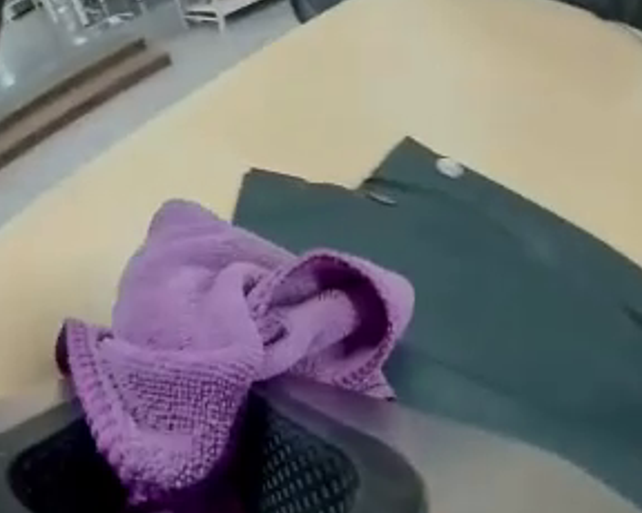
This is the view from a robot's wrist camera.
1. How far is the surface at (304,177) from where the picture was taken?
The surface at (304,177) sits about 26.4 centimetres away.
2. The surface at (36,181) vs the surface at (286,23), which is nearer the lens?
It's the surface at (36,181).
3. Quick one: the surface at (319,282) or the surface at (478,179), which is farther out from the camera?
It would be the surface at (478,179).
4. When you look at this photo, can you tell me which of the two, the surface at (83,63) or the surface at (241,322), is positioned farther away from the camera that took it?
The surface at (83,63).
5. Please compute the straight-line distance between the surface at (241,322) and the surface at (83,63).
Approximately 311.3 centimetres.
